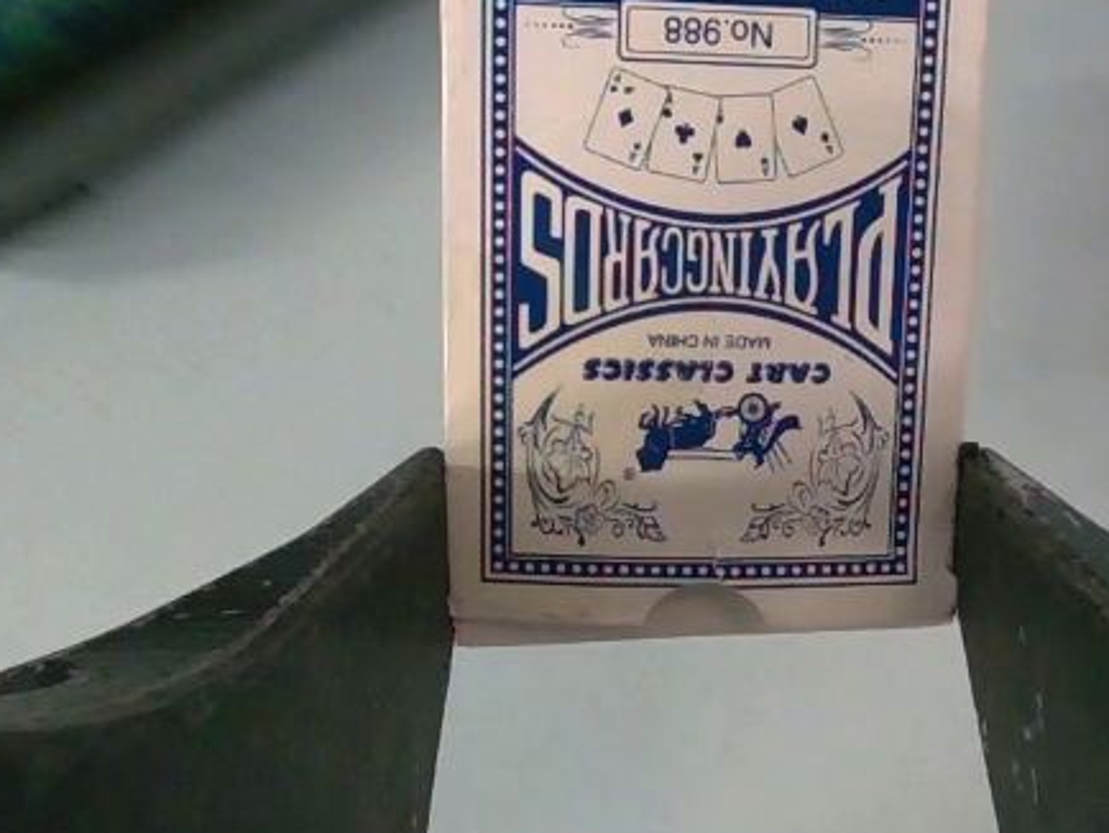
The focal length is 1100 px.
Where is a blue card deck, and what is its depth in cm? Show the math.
Pixel: (714, 34)
Edge pixels: (446, 243), (972, 264)
Apparent size = √((972 − 446)² + (264 − 243)²) = 526 px
True size ≈ 6.4 cm
Depth = focal length × true size / apparent size = 1100 × 6.4 / 526 = 13.4 cm
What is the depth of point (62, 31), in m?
0.209
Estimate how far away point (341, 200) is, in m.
0.261
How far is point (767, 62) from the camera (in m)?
0.130
